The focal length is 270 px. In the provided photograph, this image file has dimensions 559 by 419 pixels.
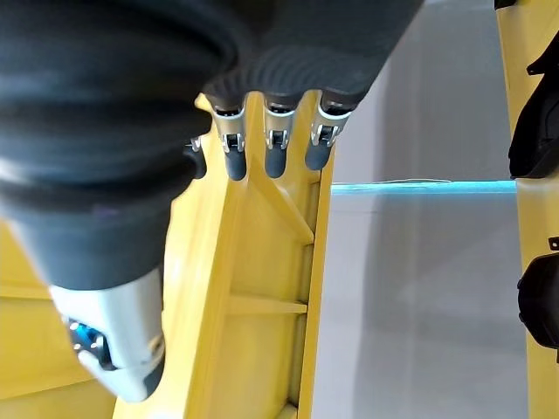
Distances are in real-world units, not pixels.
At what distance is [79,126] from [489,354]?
2.666ft

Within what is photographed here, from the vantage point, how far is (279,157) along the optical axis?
0.169 meters

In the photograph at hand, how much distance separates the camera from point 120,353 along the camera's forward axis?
8.4 cm

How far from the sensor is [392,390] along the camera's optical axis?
0.657 metres

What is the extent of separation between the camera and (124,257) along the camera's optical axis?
68mm

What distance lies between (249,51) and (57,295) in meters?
0.078

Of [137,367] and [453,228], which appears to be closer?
[137,367]

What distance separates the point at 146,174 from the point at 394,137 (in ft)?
2.909

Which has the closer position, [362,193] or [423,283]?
[423,283]

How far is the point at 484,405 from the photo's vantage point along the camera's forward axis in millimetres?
580

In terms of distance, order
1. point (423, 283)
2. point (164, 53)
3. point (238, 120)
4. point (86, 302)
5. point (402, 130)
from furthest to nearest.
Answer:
point (402, 130), point (423, 283), point (238, 120), point (86, 302), point (164, 53)

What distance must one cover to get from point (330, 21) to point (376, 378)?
2.583 feet

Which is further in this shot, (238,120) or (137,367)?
(238,120)

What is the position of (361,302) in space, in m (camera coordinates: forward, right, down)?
(0.737, 0.253, 0.211)

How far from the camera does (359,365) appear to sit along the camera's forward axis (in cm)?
70.0

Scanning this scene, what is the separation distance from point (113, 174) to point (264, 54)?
4.5cm

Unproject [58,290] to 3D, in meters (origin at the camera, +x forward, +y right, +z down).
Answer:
(0.071, -0.052, 0.017)

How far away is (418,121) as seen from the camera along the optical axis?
0.793 metres

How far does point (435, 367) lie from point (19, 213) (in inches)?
31.31

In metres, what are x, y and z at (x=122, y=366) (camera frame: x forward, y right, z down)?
(0.087, -0.045, 0.045)

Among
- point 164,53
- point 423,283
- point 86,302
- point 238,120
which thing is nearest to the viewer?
point 164,53

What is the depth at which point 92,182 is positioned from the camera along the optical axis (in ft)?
0.183

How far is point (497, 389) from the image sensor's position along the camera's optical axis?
1.895 feet
